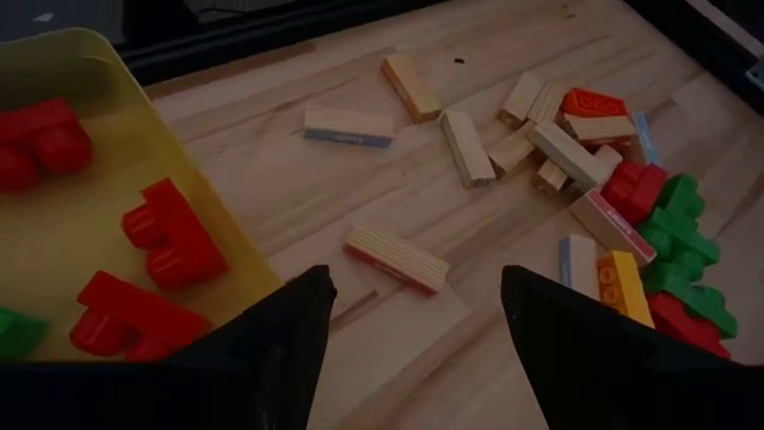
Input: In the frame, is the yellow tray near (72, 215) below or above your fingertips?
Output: Above.
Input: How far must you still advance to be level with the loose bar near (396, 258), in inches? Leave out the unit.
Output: 6.1
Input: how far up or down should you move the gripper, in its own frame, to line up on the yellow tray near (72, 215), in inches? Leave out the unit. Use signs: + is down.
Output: 1.1
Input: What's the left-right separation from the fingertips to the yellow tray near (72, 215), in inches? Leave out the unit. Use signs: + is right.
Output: -8.5
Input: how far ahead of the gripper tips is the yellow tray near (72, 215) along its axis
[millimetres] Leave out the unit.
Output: 138
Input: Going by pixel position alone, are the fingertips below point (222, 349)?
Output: No.
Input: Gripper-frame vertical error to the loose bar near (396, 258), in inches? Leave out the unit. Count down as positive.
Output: 2.6
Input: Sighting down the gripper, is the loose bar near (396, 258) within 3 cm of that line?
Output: No.
